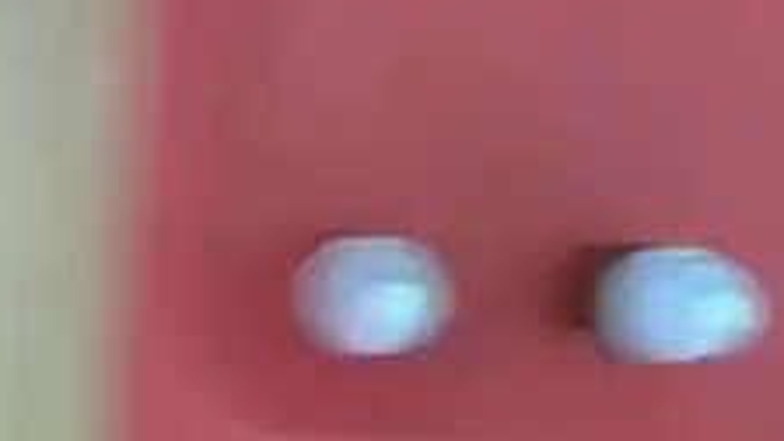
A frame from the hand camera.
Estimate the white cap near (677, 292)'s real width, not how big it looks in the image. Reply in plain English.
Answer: Just about 1.7 cm.
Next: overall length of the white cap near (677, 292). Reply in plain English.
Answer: Roughly 2.5 cm at its longest.
